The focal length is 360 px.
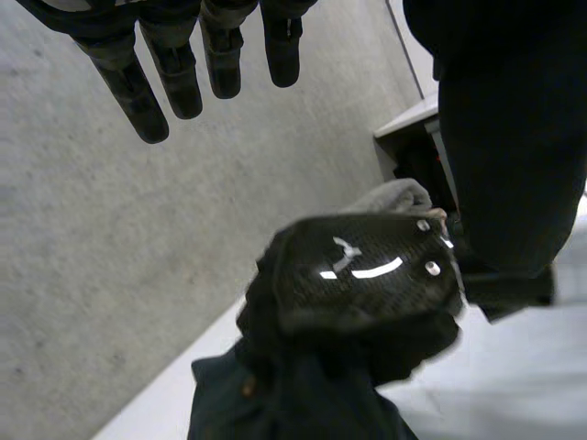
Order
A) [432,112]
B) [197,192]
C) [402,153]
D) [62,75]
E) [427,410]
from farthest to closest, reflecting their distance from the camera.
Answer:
[402,153] → [432,112] → [197,192] → [62,75] → [427,410]

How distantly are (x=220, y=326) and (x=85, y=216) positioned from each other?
0.326 metres

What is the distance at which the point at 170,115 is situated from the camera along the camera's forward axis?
31.62 inches

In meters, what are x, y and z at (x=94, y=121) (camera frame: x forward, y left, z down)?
(0.667, 0.372, -0.190)

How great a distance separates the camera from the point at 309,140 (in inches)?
48.78

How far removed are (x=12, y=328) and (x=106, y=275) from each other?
0.149 metres

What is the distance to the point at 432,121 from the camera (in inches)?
63.40

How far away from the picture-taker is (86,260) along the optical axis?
602 millimetres

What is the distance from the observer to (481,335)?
15.06 inches

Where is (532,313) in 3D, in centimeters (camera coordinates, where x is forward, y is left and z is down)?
(37.9, -25.3, 9.6)

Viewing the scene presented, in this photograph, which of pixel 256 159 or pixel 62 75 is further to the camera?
pixel 256 159

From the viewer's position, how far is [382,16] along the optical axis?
7.427 feet

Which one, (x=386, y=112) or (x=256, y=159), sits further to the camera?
(x=386, y=112)

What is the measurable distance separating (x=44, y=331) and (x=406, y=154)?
5.509ft

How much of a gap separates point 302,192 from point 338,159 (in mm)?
312

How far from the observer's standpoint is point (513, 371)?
32.3 cm

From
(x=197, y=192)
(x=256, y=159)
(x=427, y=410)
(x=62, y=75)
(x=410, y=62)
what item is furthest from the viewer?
(x=410, y=62)

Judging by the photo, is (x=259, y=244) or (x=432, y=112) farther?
(x=432, y=112)

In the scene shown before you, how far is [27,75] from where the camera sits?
0.595 meters

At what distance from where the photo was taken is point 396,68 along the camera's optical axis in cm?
222.3

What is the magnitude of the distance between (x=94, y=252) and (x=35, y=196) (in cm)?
12.5

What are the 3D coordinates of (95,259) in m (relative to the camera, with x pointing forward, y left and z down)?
(0.614, 0.341, 0.063)

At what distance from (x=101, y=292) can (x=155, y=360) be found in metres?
0.159
